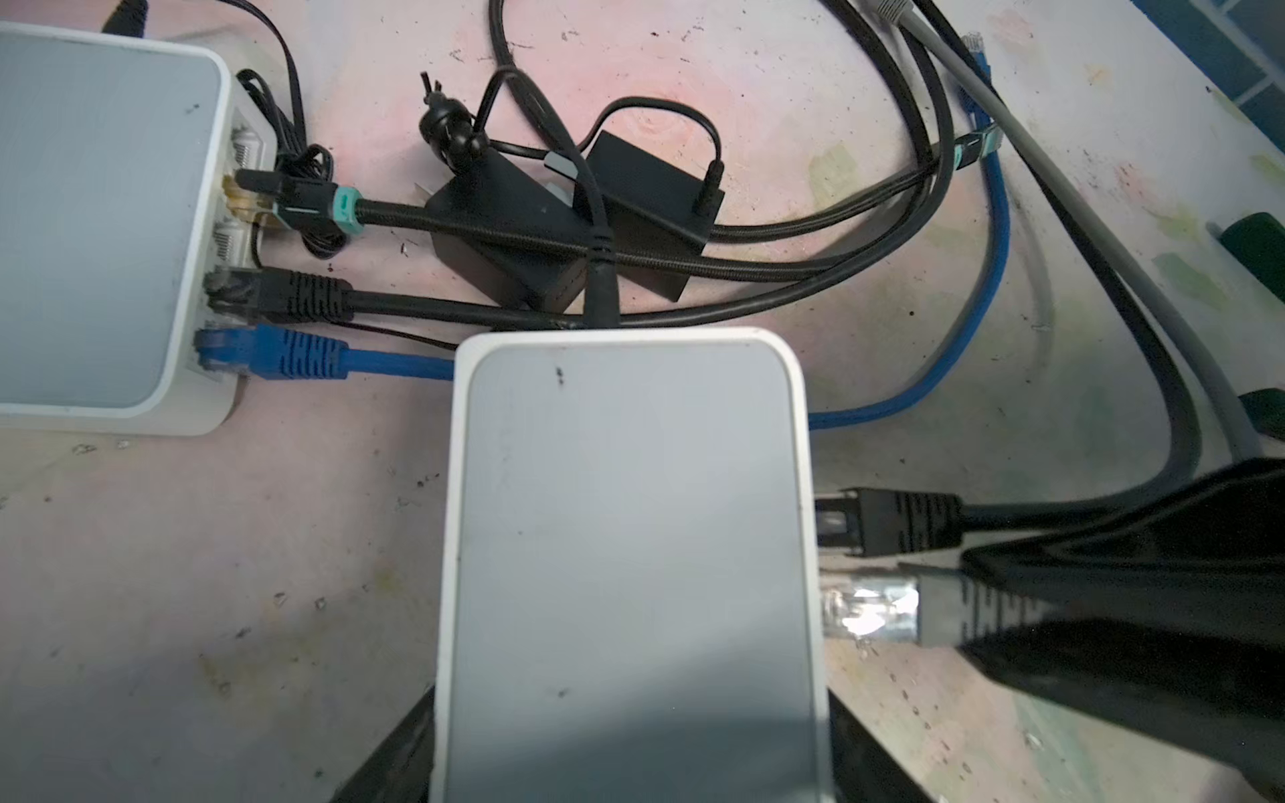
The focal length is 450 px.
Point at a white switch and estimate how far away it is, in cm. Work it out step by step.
Location: (627, 557)
Edges: (442, 565), (818, 565)
Size in the image = 818 - 442 = 376 px
Real size ≈ 6.9 cm
Distance from the camera = focal length · real size / size in the image = 450 · 6.9 / 376 = 8.3 cm
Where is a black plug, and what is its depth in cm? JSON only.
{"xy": [898, 520], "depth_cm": 9.1}
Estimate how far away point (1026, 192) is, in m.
0.253
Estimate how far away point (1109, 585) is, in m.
0.072
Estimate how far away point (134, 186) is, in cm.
12.0
